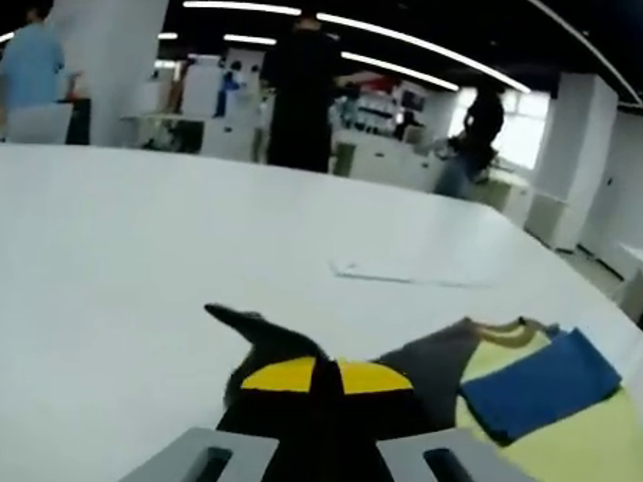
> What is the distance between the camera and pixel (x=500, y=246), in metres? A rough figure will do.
Looking through the camera, pixel (x=500, y=246) is about 0.71 m away.
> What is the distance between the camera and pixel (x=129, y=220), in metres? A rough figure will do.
Looking through the camera, pixel (x=129, y=220) is about 0.46 m away.
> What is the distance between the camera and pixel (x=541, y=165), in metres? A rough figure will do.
Looking through the camera, pixel (x=541, y=165) is about 3.67 m away.
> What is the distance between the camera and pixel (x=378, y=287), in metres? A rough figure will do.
Looking through the camera, pixel (x=378, y=287) is about 0.44 m away.
